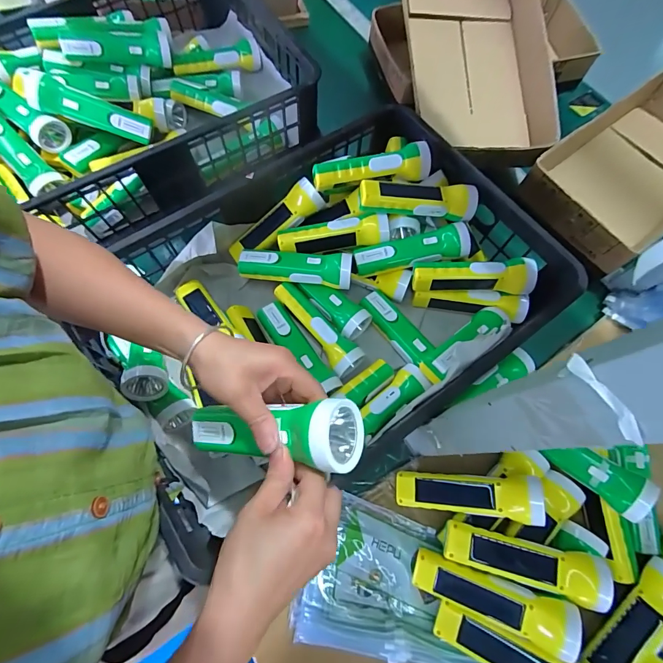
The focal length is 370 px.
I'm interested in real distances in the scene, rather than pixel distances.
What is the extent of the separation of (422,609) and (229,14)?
1.07 meters

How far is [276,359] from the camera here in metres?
0.30

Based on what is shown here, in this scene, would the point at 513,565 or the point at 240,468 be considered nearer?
the point at 513,565

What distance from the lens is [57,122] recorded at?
58.4 centimetres

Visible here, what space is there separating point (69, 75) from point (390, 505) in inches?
32.90

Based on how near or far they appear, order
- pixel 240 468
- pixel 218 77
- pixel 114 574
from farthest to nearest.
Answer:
pixel 218 77
pixel 240 468
pixel 114 574

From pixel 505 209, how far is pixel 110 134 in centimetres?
64.0

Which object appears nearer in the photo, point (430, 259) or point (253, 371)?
point (253, 371)

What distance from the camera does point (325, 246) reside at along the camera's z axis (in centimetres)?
56.7

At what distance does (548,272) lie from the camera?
0.52 m

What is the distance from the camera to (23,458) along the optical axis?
19.6 centimetres

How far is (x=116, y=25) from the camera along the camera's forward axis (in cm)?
65.2

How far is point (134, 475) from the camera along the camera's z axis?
0.27 meters

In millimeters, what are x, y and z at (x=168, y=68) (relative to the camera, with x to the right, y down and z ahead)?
(-302, -488, 688)

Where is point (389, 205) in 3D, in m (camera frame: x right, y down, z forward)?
(0.083, -0.179, 0.530)

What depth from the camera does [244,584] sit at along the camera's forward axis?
0.725ft

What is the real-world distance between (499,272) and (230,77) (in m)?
0.61

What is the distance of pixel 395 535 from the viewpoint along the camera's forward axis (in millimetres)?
482

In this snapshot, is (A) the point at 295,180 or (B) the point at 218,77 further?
(B) the point at 218,77

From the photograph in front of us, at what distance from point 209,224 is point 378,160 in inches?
10.06

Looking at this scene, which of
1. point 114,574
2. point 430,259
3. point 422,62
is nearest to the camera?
point 114,574

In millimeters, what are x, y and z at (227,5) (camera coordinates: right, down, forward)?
(-207, -649, 736)

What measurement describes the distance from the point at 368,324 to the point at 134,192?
0.43 metres
